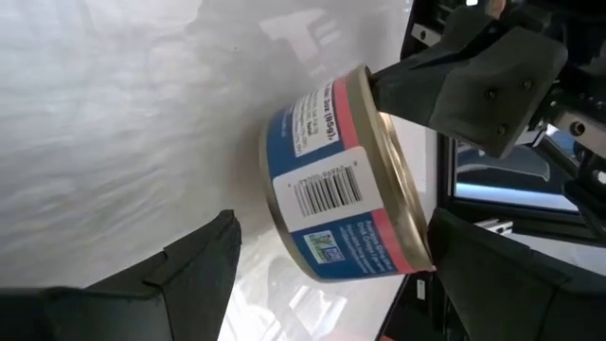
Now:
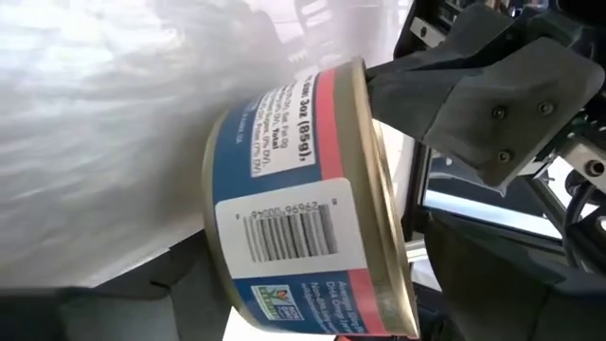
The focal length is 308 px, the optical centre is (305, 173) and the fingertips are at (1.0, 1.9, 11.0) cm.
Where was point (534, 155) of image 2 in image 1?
[526, 125]
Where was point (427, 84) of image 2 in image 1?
[424, 79]
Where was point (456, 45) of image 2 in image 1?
[447, 43]
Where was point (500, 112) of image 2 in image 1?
[491, 93]
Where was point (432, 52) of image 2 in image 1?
[427, 52]
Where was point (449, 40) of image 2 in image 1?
[442, 39]
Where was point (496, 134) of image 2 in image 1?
[491, 112]
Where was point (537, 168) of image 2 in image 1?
[533, 136]
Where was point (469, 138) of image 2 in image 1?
[469, 119]
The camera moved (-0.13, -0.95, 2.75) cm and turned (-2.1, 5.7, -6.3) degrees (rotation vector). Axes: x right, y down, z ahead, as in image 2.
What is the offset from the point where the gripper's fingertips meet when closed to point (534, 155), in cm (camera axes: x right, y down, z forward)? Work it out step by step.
Match in image 1: (526, 125)
Lens distortion: small
With the camera's turn undone = (526, 125) rotated by (2.1, -5.7, 6.3) degrees = (488, 138)
Shift in x = 488 - 534 = -46 px
Pixels from centre = 488 - 305 = 183 px
Depth = (focal length · move right - pixels from centre · move ahead) / shift = (308 · (-0.13) - 183 · 2.75) / (-46) = (-40.04 - 503.25) / (-46) = -543.29 / (-46) = 11.8 cm
Right of the camera = (x - centre x) · depth / focal length = (534 - 305) · 11.8 / 308 = 8.8 cm
Down from the camera = (y - centre y) · depth / focal length = (155 - 173) · 11.8 / 308 = -0.7 cm
From the fingertips = (right, down, depth) - fingertips = (8.8, -0.7, 11.8) - (1.0, 1.9, 11.0) = (7.8, -2.6, 0.8) cm
Is that point where the fingertips would close? no
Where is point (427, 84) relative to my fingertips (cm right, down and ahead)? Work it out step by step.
Match in image 1: (424, 79)
Lens distortion: small
With the camera's turn undone = (424, 79) rotated by (2.1, -5.7, 6.3) degrees = (401, 82)
Shift in x = 401 - 427 = -26 px
Pixels from centre = 401 - 305 = 96 px
Depth = (focal length · move right - pixels from centre · move ahead) / shift = (308 · (-0.13) - 96 · 2.75) / (-26) = (-40.04 - 264) / (-26) = -304.04 / (-26) = 11.7 cm
Right of the camera = (x - centre x) · depth / focal length = (427 - 305) · 11.7 / 308 = 4.6 cm
Down from the camera = (y - centre y) · depth / focal length = (84 - 173) · 11.7 / 308 = -3.4 cm
From the fingertips = (right, down, depth) - fingertips = (4.6, -3.4, 11.7) - (1.0, 1.9, 11.0) = (3.6, -5.3, 0.7) cm
Is that point where the fingertips would close? no
